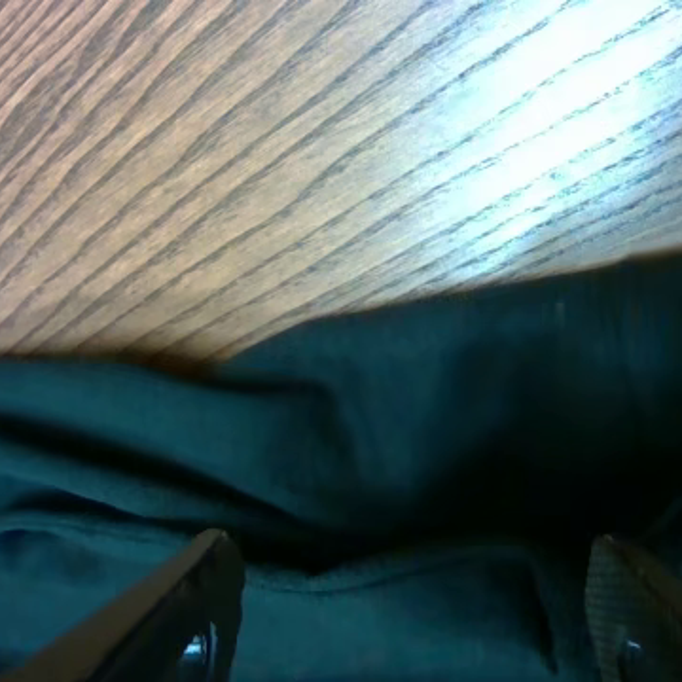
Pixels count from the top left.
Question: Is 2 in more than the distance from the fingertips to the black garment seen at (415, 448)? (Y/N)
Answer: N

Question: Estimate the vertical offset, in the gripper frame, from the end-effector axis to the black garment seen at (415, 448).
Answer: 1.3 in down

